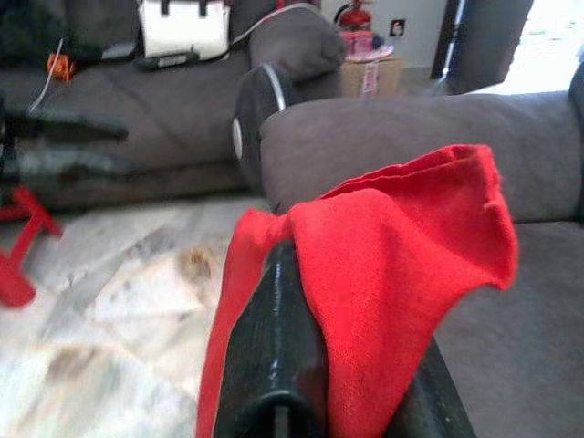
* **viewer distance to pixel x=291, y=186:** 56.8cm
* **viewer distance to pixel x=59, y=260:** 115.6cm
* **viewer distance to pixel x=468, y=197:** 6.7cm
